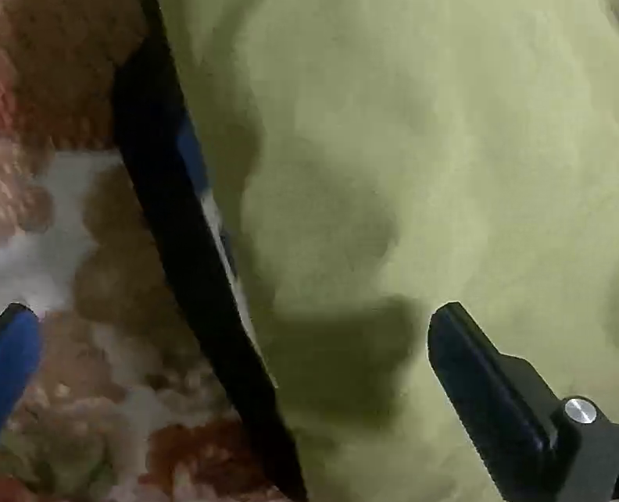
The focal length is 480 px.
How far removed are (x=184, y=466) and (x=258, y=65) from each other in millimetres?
273

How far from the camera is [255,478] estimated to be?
30.9 cm

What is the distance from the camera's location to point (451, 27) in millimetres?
142

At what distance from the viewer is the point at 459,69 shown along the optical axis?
0.465 feet

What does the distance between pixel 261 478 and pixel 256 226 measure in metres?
0.25

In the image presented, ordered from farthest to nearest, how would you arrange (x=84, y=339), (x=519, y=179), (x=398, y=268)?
(x=84, y=339)
(x=519, y=179)
(x=398, y=268)

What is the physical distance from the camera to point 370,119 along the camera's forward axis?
0.422ft

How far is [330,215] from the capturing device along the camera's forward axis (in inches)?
5.02

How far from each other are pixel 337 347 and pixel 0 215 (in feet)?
0.96

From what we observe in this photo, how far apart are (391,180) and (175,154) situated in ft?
0.65

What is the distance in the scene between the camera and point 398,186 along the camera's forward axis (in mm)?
127

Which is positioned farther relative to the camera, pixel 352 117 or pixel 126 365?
pixel 126 365

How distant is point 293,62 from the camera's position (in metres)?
0.13

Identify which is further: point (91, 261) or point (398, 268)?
point (91, 261)

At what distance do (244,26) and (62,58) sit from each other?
288 mm

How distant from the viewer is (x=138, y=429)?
295mm

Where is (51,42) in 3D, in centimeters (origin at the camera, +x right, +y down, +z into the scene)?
(-21.5, -17.2, 33.1)

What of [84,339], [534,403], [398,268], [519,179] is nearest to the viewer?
[534,403]

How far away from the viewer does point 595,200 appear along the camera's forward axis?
0.19 metres

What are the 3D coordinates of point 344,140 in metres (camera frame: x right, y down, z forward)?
(0.010, -0.030, 0.127)

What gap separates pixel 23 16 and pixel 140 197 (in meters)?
0.21

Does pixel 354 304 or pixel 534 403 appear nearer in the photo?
pixel 534 403

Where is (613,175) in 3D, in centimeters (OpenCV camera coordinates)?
(15.1, -3.0, 19.9)
